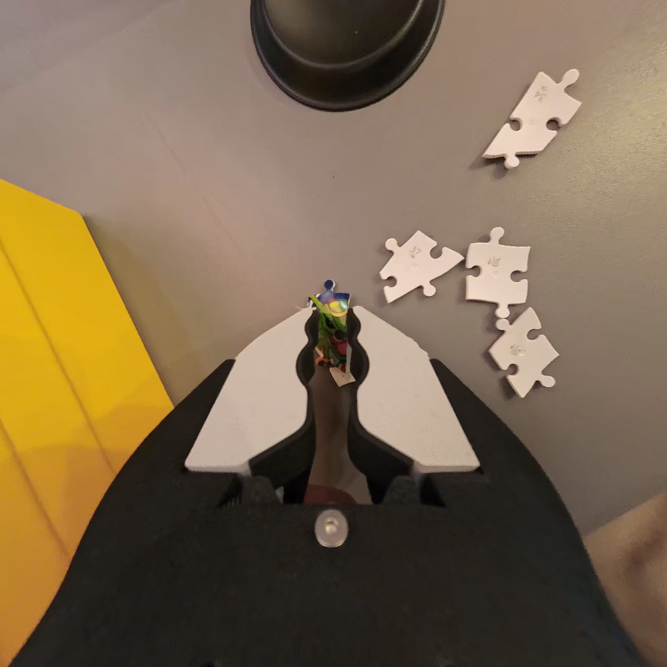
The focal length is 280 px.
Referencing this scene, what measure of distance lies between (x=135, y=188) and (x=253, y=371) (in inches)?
5.59

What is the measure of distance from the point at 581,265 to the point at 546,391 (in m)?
0.062

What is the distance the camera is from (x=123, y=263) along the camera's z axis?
0.161m

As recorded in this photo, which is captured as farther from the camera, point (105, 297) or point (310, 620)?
point (105, 297)

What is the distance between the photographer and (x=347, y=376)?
147 mm

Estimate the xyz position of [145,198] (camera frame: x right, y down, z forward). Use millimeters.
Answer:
(-105, -75, 155)

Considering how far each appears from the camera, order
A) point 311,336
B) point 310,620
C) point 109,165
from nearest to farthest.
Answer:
point 310,620 → point 311,336 → point 109,165

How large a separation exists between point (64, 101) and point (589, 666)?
0.277 m

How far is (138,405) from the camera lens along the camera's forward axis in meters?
0.139

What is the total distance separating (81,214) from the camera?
16.1 centimetres

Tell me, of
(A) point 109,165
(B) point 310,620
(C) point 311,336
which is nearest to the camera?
(B) point 310,620

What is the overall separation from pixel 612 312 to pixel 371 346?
0.401ft

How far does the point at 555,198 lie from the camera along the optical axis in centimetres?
13.0

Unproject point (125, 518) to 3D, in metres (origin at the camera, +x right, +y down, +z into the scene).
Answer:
(-0.040, 0.035, 0.054)

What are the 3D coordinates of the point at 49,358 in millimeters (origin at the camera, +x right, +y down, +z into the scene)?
(-110, 10, 108)

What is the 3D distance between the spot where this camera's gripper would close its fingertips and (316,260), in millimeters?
30

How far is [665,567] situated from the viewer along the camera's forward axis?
0.143m

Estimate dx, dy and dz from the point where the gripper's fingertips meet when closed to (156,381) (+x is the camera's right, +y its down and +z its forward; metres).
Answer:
(-0.101, 0.038, 0.015)

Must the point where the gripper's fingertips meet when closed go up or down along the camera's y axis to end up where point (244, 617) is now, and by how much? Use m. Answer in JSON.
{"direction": "down", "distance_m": 0.050}

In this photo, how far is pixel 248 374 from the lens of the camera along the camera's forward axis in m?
0.087

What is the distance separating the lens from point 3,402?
0.290ft

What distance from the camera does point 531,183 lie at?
0.428 feet

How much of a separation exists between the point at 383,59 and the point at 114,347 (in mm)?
186

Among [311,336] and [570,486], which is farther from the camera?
[570,486]

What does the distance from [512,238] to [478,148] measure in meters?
0.045

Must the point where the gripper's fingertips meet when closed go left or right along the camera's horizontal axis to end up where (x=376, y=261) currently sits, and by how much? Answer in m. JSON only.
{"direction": "right", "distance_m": 0.021}

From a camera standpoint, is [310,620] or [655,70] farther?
[655,70]
